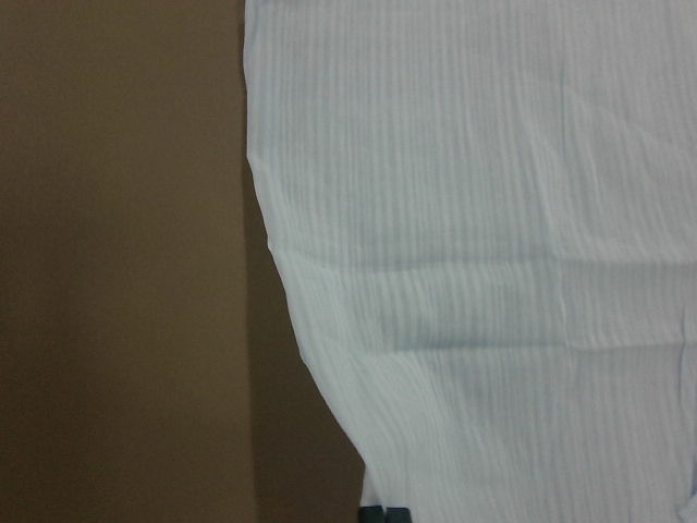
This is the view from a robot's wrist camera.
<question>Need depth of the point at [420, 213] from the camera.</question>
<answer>25.3 cm.</answer>
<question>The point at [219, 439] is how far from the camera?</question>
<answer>22.2 cm.</answer>
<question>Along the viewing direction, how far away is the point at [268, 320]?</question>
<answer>23.6 cm.</answer>
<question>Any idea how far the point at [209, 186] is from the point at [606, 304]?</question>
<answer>20.2 cm.</answer>
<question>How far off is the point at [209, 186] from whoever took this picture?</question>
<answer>25.1 cm.</answer>
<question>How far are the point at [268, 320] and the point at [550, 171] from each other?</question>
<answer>16.2 cm.</answer>
